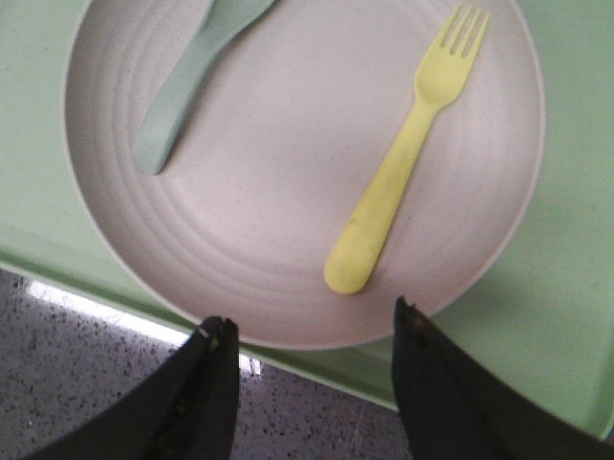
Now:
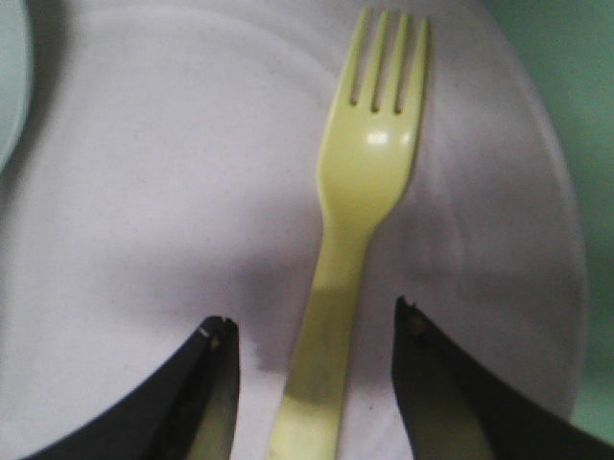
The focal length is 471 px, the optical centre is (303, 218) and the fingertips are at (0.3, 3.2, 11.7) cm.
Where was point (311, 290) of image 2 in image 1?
[393, 142]
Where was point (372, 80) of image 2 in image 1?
[454, 39]
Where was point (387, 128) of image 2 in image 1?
[456, 63]
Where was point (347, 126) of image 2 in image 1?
[436, 57]
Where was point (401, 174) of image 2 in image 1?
[459, 87]
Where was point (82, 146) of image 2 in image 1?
[289, 29]
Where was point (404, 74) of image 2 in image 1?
[470, 39]
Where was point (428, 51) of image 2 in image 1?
[485, 29]
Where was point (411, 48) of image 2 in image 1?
[477, 27]
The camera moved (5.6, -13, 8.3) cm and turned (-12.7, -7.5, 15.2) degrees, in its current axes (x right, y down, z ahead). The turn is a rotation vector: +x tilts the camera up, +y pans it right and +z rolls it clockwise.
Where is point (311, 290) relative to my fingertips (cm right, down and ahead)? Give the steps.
Same point in image 1: (393, 142)
Lens distortion: small
Corrected for the turn = (393, 142) rotated by (12.7, 7.5, -15.2) degrees = (427, -7)
Shift in y = -7 - 290 = -297 px
Pixels from centre = -7 - 218 = -225 px
Depth = (focal length * move down - pixels from centre * move ahead) / shift = (471 * (-13) - (-225) * 8.3) / (-297) = (-6123 - (-1867.5)) / (-297) = -4255.5 / (-297) = 14.3 cm
Right of the camera = (x - centre x) * depth / focal length = (311 - 303) * 14.3 / 471 = 0.2 cm
Down from the camera = (y - centre y) * depth / focal length = (290 - 218) * 14.3 / 471 = 2.2 cm
Offset = (right, down, depth) - fingertips = (0.2, 2.2, 14.3) - (0.3, 3.2, 11.7) = (-0.1, -1.0, 2.6) cm
Is that point where the fingertips would close? no
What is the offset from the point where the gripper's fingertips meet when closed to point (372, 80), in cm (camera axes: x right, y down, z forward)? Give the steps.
Same point in image 1: (454, 39)
Lens distortion: small
Corrected for the turn = (454, 39) rotated by (12.7, 7.5, -15.2) degrees = (472, -157)
Shift in y = -157 - 80 = -237 px
Pixels from centre = -157 - 218 = -375 px
Depth = (focal length * move down - pixels from centre * move ahead) / shift = (471 * (-13) - (-375) * 8.3) / (-237) = (-6123 - (-3112.5)) / (-237) = -3010.5 / (-237) = 12.7 cm
Right of the camera = (x - centre x) * depth / focal length = (372 - 303) * 12.7 / 471 = 1.9 cm
Down from the camera = (y - centre y) * depth / focal length = (80 - 218) * 12.7 / 471 = -3.7 cm
Offset = (right, down, depth) - fingertips = (1.9, -3.7, 12.7) - (0.3, 3.2, 11.7) = (1.6, -6.9, 1.0) cm
Is that point where the fingertips would close? no
